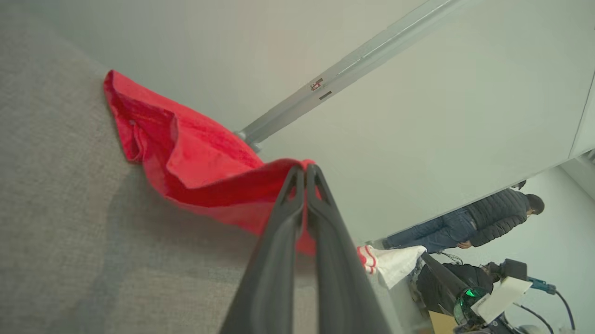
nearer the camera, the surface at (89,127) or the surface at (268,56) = The surface at (89,127).
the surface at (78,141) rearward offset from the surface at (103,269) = 0.028m.
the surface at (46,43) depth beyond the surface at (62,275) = 0.067m.
